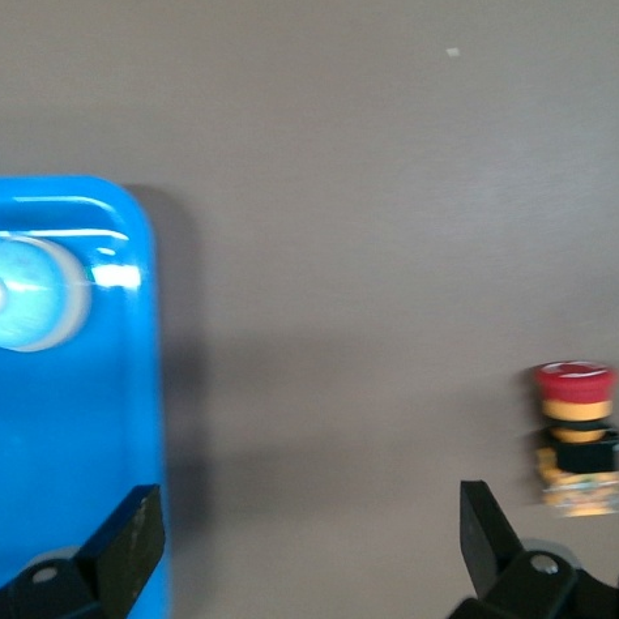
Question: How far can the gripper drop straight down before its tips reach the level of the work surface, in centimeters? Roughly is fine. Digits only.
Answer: 13

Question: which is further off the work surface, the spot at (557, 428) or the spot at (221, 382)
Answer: spot at (557, 428)

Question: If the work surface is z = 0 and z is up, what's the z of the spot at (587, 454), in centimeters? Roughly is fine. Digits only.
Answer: 3

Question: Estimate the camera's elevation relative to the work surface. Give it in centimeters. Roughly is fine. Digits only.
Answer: 29

